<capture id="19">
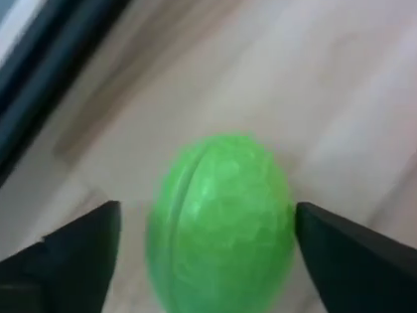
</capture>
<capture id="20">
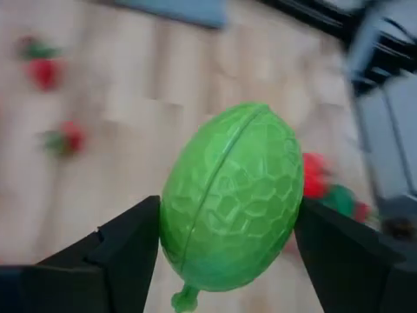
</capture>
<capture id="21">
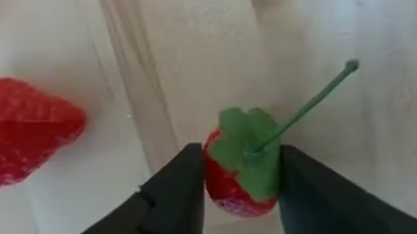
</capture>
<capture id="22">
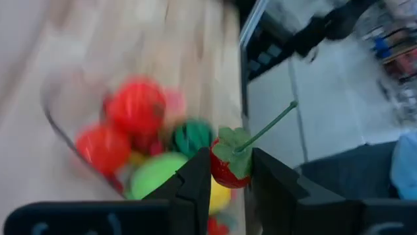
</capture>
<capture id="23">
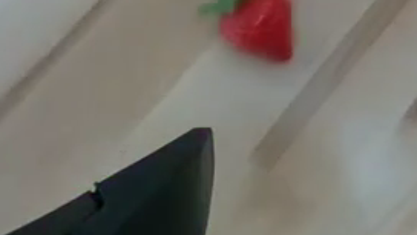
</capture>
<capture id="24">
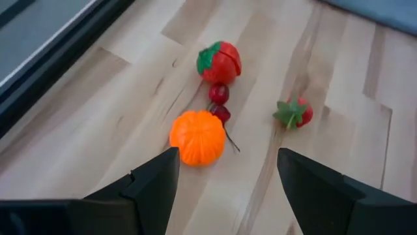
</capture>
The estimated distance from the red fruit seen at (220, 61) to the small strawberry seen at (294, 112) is 3.6 inches.
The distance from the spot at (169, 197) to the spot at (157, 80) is 6.7 inches.
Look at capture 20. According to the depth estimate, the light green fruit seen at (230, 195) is 3.3 inches from the camera.
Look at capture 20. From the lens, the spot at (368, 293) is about 2.6 inches away.
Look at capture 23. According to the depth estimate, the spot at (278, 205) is 8.7 inches from the camera.
